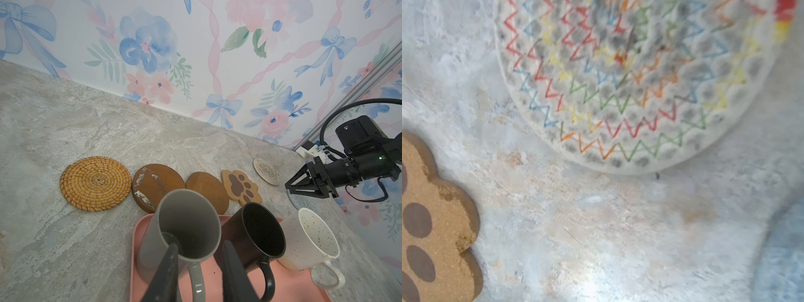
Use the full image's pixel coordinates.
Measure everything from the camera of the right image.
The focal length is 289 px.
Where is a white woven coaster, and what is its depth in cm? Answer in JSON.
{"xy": [645, 40], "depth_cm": 10.5}
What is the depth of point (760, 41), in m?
0.091
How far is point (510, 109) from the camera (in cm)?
13.5
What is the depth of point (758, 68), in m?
0.093
